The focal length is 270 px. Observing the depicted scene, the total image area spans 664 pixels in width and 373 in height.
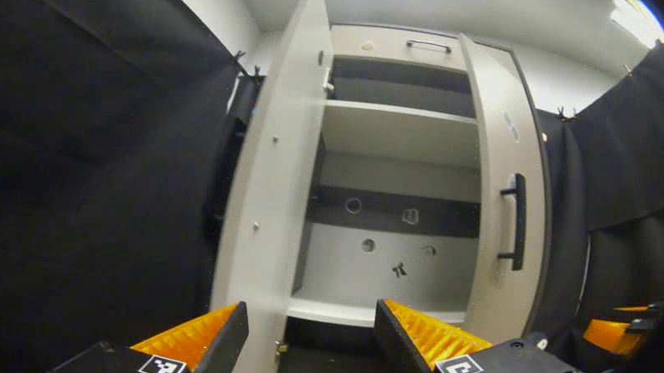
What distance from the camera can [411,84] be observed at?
23.99 inches

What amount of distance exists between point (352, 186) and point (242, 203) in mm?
554

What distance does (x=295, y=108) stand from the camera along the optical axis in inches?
12.04

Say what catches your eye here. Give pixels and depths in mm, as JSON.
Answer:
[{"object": "pale cabinet", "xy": [398, 133], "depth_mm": 589}]

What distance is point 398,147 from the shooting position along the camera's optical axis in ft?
2.192

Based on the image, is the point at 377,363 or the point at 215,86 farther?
the point at 215,86

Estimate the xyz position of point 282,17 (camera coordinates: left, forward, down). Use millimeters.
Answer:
(431, 1994, -1809)

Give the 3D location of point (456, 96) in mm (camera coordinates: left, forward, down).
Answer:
(-336, 614, -270)

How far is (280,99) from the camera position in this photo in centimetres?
24.7

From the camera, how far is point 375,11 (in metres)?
1.873

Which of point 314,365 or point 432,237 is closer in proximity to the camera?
point 314,365

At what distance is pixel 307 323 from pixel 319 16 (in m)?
0.790

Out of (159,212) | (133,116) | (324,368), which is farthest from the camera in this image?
(159,212)

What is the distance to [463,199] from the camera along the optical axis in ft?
2.278

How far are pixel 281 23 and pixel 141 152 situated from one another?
2.202 metres

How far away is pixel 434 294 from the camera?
641mm

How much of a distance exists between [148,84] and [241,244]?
0.801m

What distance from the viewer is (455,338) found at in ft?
0.292
